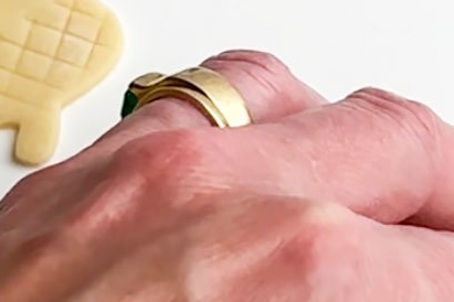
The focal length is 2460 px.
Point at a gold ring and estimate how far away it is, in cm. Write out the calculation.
Location: (191, 90)
Edge pixels: (129, 86), (244, 104)
Span in pixels = sqrt((244 - 129)^2 + (104 - 86)^2) = 116 px
True span ≈ 2.2 cm
Distance = focal length * true span / span in pixels = 2460 * 2.2 / 116 = 46.7 cm
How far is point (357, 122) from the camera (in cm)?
45.7
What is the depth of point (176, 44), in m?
0.54
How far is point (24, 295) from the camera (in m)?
0.42
